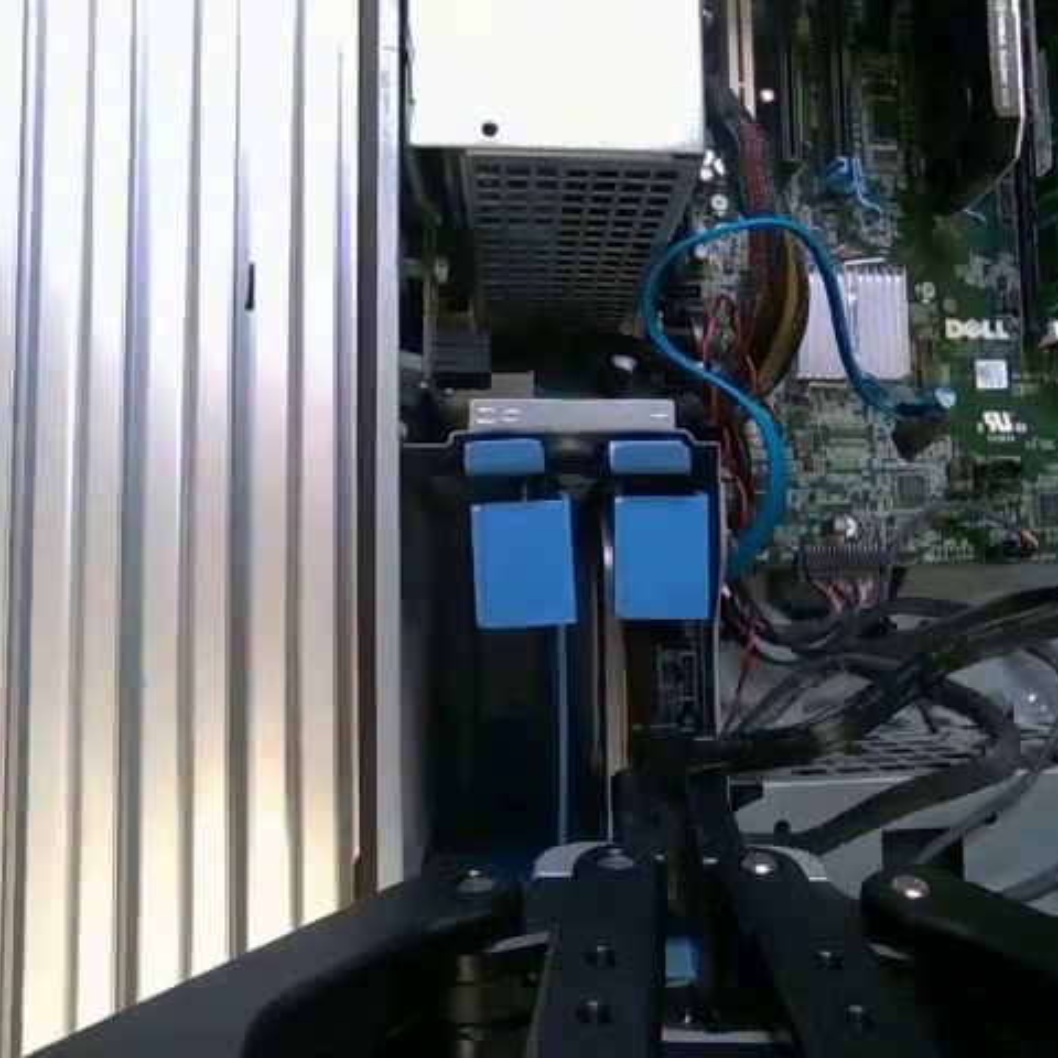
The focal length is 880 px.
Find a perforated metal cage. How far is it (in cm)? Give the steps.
Location: (569, 230)
Opposite edges: (475, 240), (662, 244)
Span in the image = √((662 - 475)² + (244 - 240)²) = 187 px
Real span ≈ 4.8 cm
Depth = focal length · real span / span in the image = 880 · 4.8 / 187 = 22.6 cm
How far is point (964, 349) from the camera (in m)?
0.338
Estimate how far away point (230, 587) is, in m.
0.320
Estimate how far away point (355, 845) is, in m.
0.318
